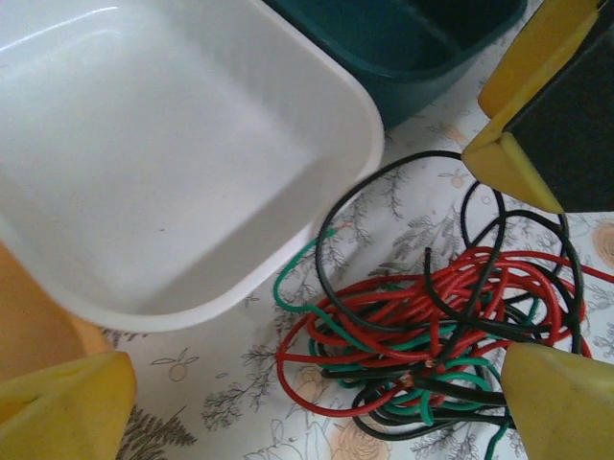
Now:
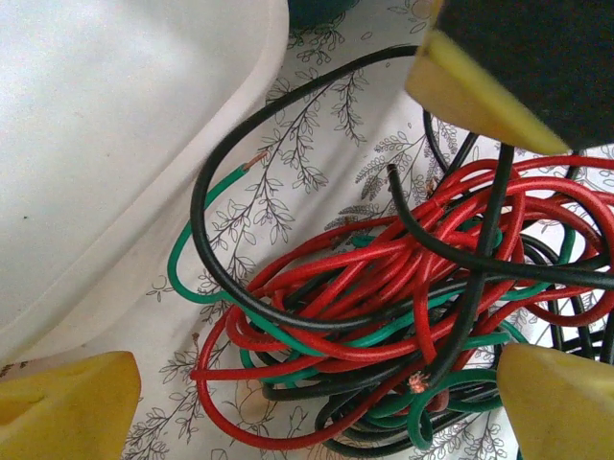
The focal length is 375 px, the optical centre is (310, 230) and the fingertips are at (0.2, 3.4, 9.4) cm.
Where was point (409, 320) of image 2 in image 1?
[426, 339]
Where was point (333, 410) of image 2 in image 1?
[366, 394]
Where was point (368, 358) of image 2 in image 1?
[400, 357]
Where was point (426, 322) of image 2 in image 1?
[437, 338]
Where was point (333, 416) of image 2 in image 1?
[365, 399]
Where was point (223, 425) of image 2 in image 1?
[290, 393]
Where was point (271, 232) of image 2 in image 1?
[331, 271]
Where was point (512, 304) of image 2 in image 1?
[492, 344]
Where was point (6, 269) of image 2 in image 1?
[143, 264]
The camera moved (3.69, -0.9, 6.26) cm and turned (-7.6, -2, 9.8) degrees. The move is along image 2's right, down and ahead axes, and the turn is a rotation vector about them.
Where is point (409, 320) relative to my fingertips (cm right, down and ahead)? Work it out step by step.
Match in image 1: (426, 339)
Lens distortion: small
Corrected for the turn = (426, 339) rotated by (7.6, 2, -9.8) degrees = (450, 266)
Shift in y = 266 - 320 = -54 px
Pixels from centre = 266 - 230 = 36 px
Depth = (focal length * move down - pixels from centre * move ahead) / shift = (375 * (-0.9) - 36 * 6.26) / (-54) = (-337.5 - 225.36) / (-54) = -562.86 / (-54) = 10.4 cm
Right of the camera = (x - centre x) * depth / focal length = (409 - 310) * 10.4 / 375 = 2.7 cm
Down from the camera = (y - centre y) * depth / focal length = (320 - 230) * 10.4 / 375 = 2.5 cm
Offset = (right, down, depth) - fingertips = (2.7, 2.5, 10.4) - (0.2, 3.4, 9.4) = (2.5, -0.9, 1.0) cm
Would the fingertips close on that exact spot? maybe
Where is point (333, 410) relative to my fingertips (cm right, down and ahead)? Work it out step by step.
Match in image 1: (366, 394)
Lens distortion: small
Corrected for the turn = (366, 394) rotated by (7.6, 2, -9.8) degrees = (399, 326)
Shift in y = 326 - 410 = -84 px
Pixels from centre = 326 - 230 = 96 px
Depth = (focal length * move down - pixels from centre * move ahead) / shift = (375 * (-0.9) - 96 * 6.26) / (-84) = (-337.5 - 600.96) / (-84) = -938.46 / (-84) = 11.2 cm
Right of the camera = (x - centre x) * depth / focal length = (333 - 310) * 11.2 / 375 = 0.7 cm
Down from the camera = (y - centre y) * depth / focal length = (410 - 230) * 11.2 / 375 = 5.4 cm
Offset = (right, down, depth) - fingertips = (0.7, 5.4, 11.2) - (0.2, 3.4, 9.4) = (0.5, 2.0, 1.8) cm
Would the fingertips close on that exact spot? no
